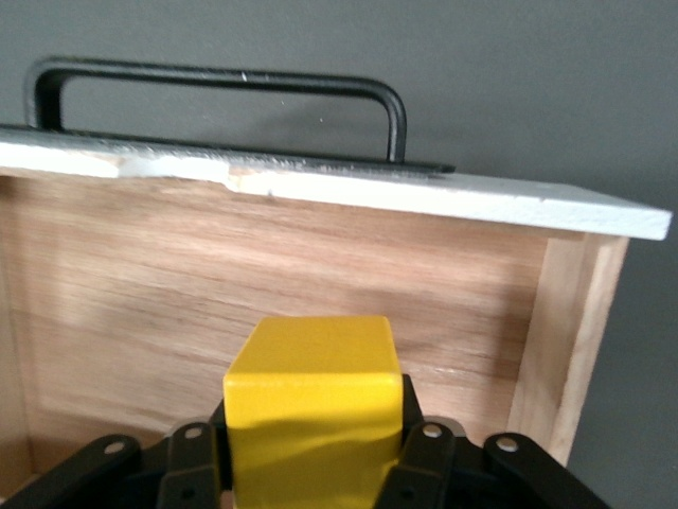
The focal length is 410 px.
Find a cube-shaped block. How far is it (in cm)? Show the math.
Pixel: (314, 384)
Edge pixels: (226, 412), (402, 412)
Size in the image = 402 − 226 = 176 px
True size ≈ 4.8 cm
Distance from the camera = focal length × true size / size in the image = 410 × 4.8 / 176 = 11.2 cm
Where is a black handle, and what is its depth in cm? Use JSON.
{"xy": [48, 76], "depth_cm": 16.8}
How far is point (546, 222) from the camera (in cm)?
12.6
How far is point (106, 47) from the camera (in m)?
0.304
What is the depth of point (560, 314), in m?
0.171
